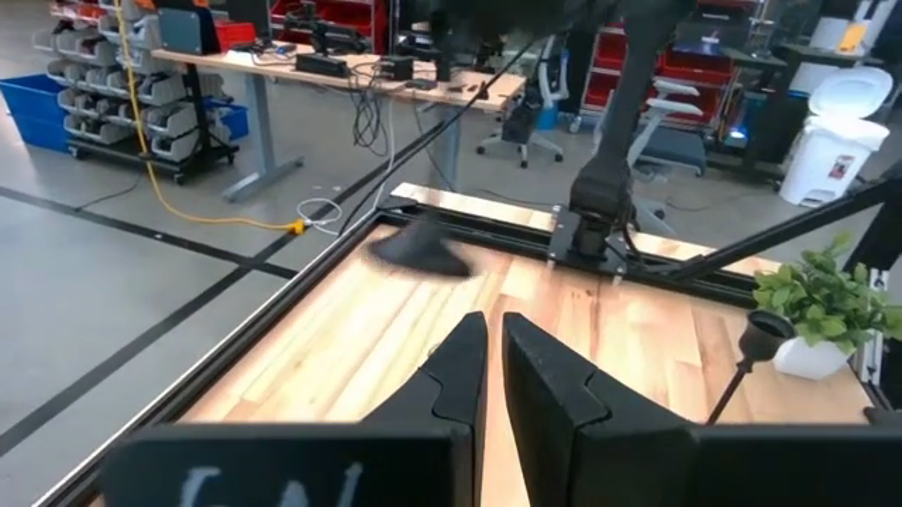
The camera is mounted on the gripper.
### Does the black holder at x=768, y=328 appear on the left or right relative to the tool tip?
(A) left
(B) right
B

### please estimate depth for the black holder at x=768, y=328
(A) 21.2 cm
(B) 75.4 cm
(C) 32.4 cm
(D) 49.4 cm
C

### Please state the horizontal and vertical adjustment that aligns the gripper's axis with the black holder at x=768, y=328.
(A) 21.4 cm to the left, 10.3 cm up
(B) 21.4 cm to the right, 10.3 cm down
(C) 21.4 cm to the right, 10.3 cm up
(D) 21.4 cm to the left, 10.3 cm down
B

